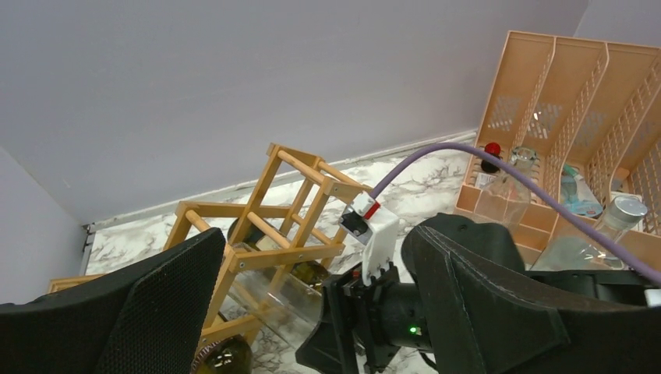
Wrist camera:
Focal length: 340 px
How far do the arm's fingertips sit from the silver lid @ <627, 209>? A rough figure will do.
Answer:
42 cm
